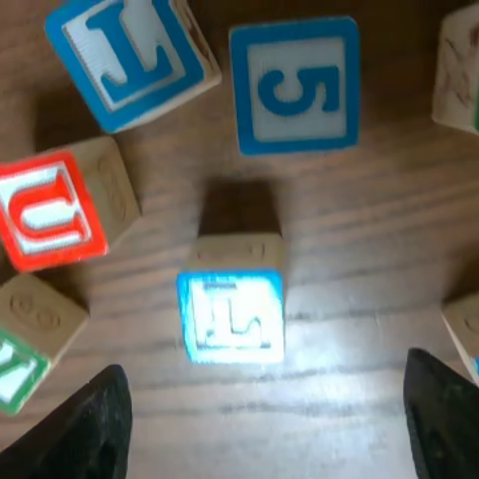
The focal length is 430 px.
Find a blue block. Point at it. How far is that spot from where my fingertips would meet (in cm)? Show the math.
Where the fingertips would meet: at (254, 396), depth ≈ 9.5 cm
Blue block: at (296, 57), depth ≈ 9.9 cm
Ahead = object depth - fingertip depth = 9.9 - 9.5 = 0.4 cm
Right of the fingertips ≈ 1.0 cm
Down from the fingertips ≈ -7.6 cm
Total distance = √(ahead² + right² + down²) = √(0.4² + 1.0² + (-7.6)²) = 7.7 cm
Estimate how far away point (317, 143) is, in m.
0.106
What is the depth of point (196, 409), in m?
0.176
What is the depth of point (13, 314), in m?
0.139
